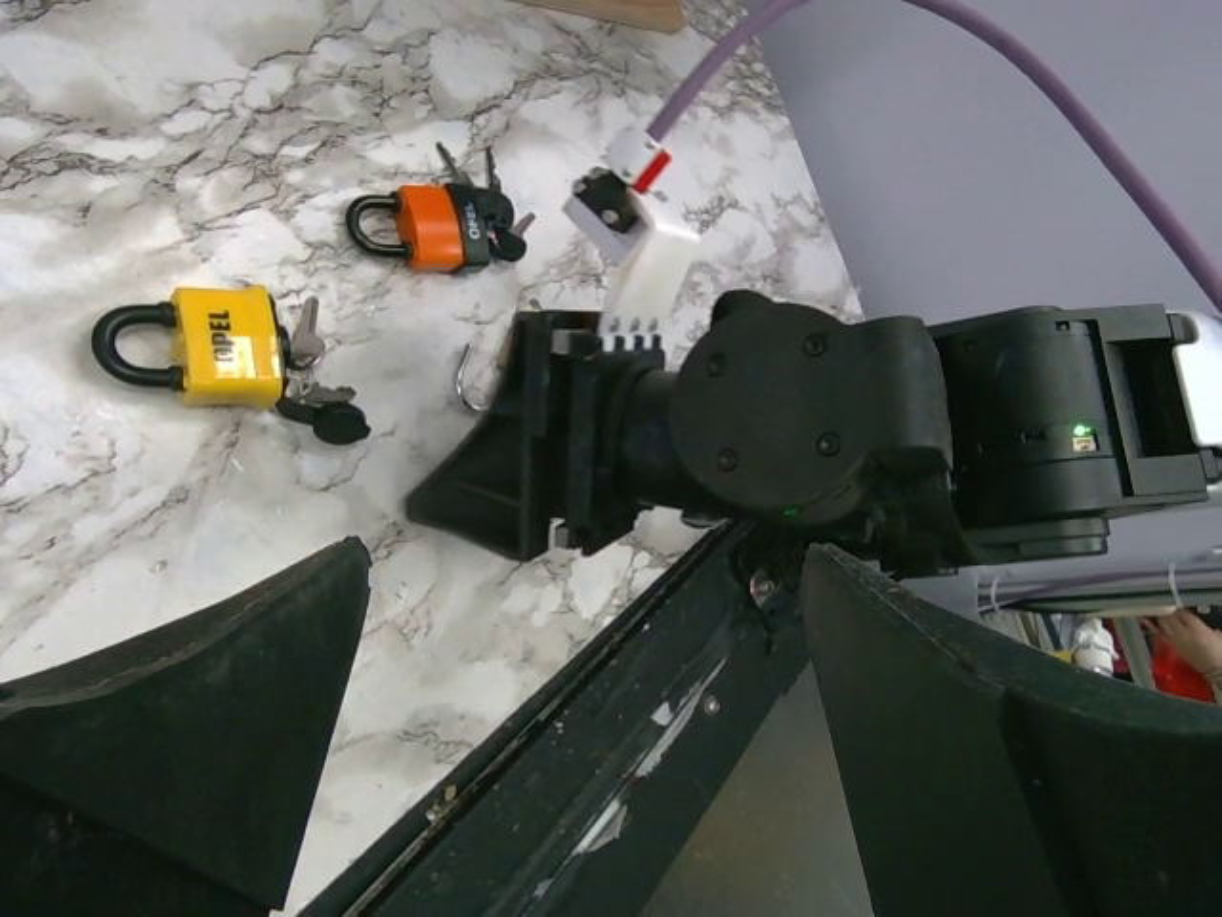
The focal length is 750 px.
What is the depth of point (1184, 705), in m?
0.07
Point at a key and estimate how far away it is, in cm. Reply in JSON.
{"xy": [308, 348], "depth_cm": 34.2}
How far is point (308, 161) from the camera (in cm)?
36.2
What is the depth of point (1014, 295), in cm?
72.1
